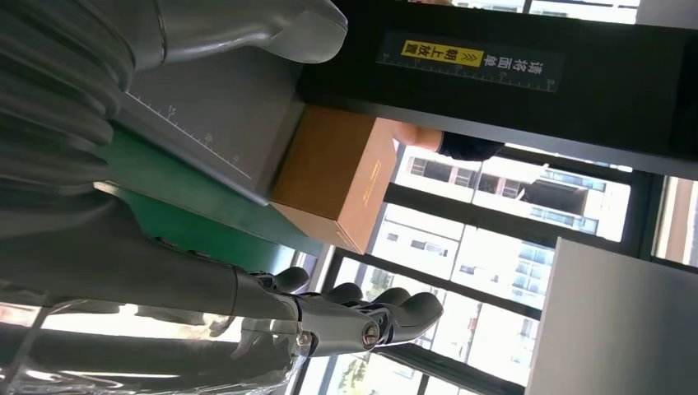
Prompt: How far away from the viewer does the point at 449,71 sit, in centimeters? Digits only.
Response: 37.7

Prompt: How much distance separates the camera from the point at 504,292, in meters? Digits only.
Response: 2.121

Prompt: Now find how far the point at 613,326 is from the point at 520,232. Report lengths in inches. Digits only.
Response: 26.5

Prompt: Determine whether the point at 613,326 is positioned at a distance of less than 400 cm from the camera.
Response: Yes

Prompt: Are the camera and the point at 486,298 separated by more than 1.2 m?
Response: Yes

